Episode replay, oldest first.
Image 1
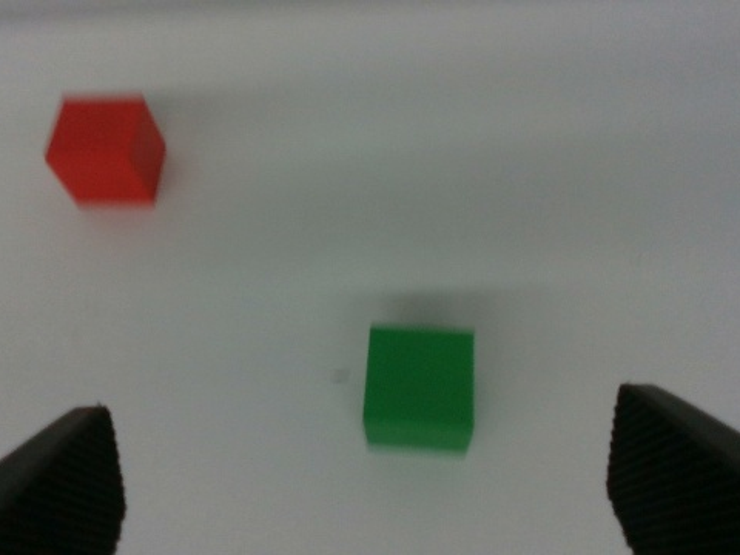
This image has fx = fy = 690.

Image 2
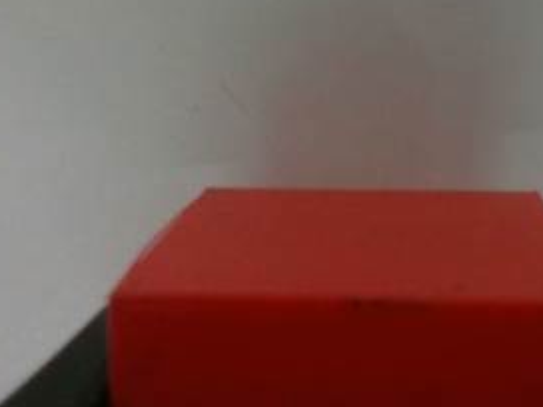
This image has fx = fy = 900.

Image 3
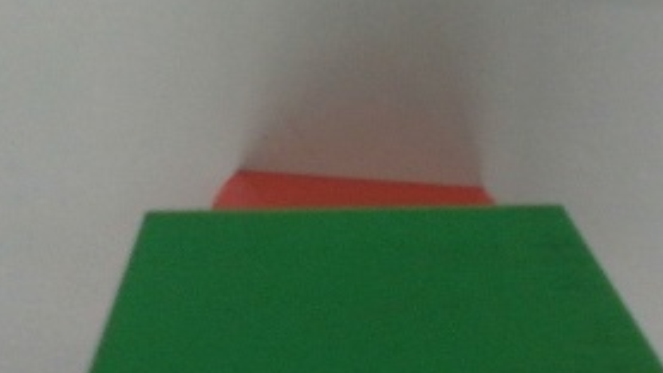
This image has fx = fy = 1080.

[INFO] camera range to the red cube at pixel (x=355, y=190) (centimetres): 20.9
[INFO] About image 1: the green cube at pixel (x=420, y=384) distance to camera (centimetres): 30.7
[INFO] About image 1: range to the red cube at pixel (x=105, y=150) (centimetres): 38.2
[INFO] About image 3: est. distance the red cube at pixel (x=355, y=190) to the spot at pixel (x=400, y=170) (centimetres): 1.0
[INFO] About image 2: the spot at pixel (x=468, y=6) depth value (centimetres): 14.8
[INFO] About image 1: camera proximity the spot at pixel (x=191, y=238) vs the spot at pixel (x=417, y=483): spot at pixel (x=417, y=483)
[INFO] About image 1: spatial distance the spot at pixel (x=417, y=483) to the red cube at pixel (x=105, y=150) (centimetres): 24.5
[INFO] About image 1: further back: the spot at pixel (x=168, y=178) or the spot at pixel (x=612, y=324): spot at pixel (x=168, y=178)
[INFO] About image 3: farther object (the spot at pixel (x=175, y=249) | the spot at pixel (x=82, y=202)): spot at pixel (x=82, y=202)
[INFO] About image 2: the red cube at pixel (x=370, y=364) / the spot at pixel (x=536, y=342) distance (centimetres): 1.8
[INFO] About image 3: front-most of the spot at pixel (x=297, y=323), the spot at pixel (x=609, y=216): spot at pixel (x=297, y=323)
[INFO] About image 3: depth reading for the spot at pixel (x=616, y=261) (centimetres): 21.7
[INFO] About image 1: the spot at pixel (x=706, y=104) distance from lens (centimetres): 44.6
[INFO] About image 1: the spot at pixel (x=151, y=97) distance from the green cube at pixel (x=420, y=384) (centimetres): 29.7
